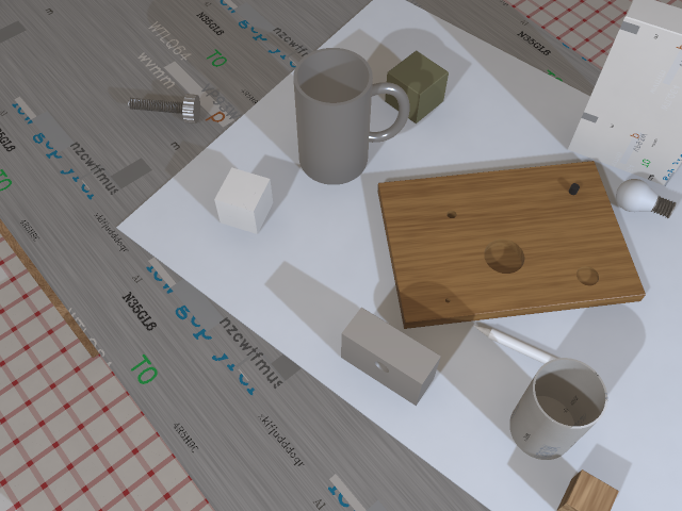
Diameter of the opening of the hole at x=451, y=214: 0.9 centimetres
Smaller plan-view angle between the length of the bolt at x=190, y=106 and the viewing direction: 84°
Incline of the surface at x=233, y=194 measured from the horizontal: 0°
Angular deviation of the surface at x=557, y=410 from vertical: 89°
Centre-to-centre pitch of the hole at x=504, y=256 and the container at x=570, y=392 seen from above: 15.3 centimetres
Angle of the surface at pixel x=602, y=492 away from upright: 90°
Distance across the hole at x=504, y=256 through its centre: 3.6 centimetres
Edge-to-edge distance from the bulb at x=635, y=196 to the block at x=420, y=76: 19.5 centimetres
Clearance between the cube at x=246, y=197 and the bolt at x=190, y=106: 9.1 centimetres
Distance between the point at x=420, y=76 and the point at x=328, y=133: 13.9 centimetres
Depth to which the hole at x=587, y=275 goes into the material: 0.5 centimetres
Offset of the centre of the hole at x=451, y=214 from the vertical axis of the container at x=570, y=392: 20.5 centimetres
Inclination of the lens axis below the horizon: 59°
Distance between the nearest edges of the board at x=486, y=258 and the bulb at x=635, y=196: 0.8 centimetres
